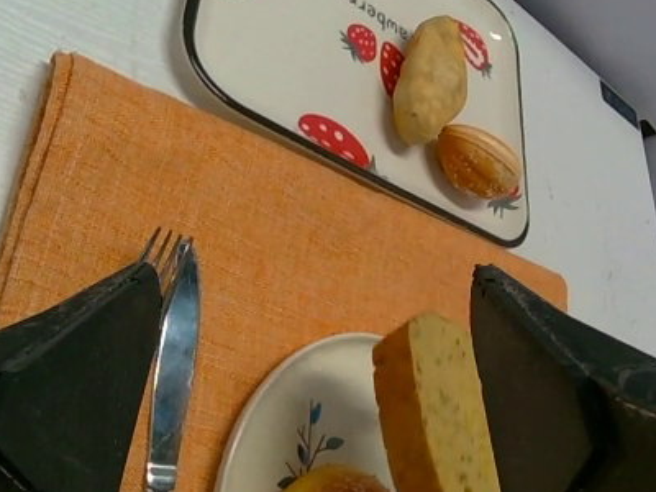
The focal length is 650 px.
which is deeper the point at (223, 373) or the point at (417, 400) the point at (223, 373)
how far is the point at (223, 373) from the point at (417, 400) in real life about 4.8 in
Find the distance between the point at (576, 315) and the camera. about 24.5 in
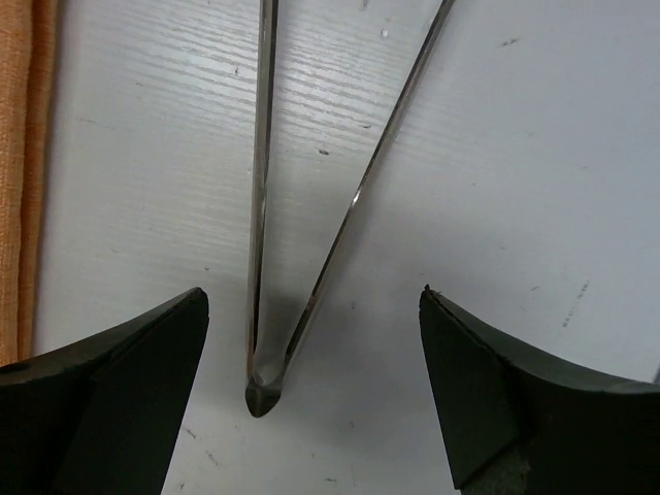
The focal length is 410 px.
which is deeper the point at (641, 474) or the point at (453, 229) the point at (453, 229)
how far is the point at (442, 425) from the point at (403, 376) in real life about 3.3 in
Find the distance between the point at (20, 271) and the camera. about 7.3 in
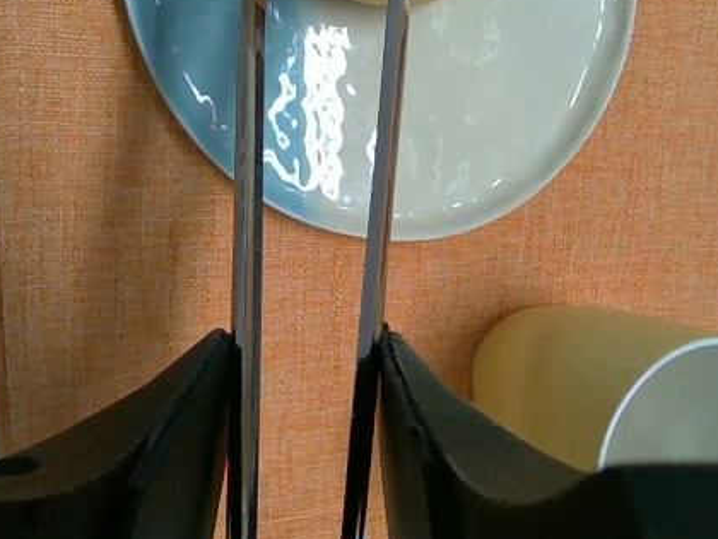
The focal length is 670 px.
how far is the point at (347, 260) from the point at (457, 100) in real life about 3.1 in
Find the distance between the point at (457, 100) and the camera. about 10.8 in
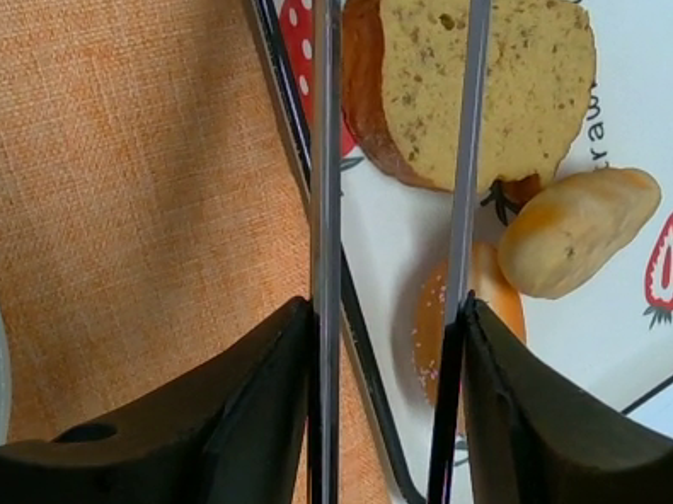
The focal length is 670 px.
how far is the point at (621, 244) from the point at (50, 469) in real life about 10.6 in
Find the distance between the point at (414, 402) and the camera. about 12.1 in
